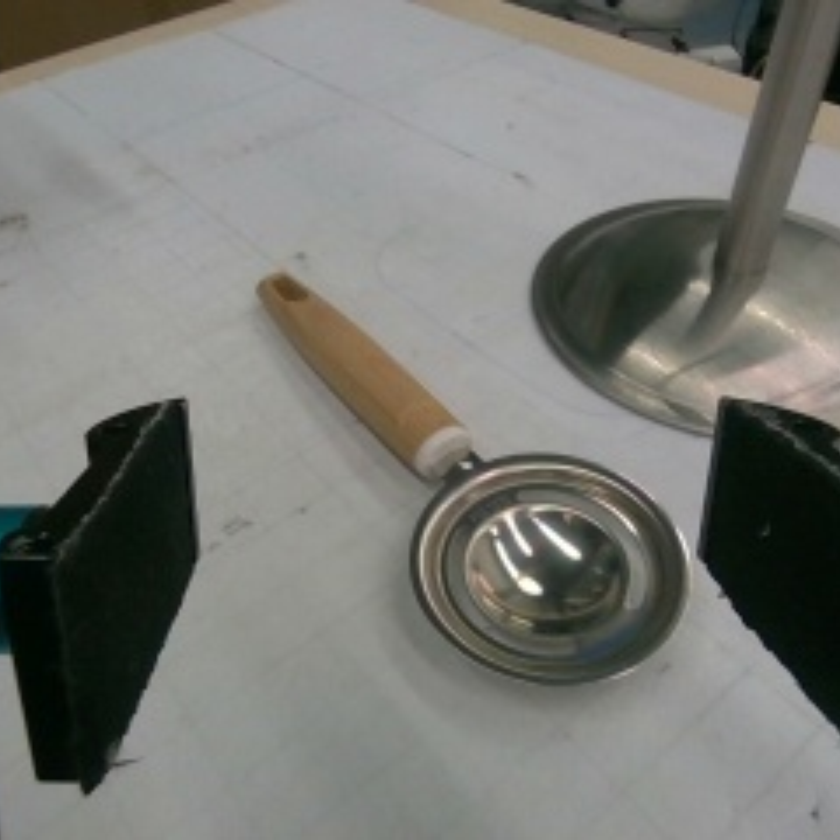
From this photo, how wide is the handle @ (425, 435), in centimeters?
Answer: 2.1
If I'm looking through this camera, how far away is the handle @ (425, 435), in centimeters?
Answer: 22.9
